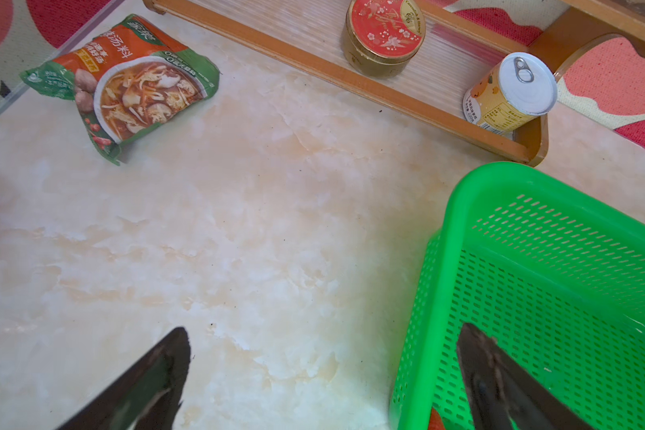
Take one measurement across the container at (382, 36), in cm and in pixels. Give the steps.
True size ~ 9.4 cm
Edges: (345, 19), (420, 45)
Size in the image = sqrt((420 - 345)**2 + (45 - 19)**2) = 79 px
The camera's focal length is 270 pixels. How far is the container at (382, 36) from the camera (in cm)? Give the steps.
Depth = focal length * true size / size in the image = 270 * 9.4 / 79 = 32.1 cm
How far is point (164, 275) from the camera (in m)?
0.237
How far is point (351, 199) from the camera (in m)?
0.294
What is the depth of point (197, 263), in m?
0.245
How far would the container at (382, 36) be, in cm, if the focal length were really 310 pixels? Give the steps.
Depth = focal length * true size / size in the image = 310 * 9.4 / 79 = 36.9 cm
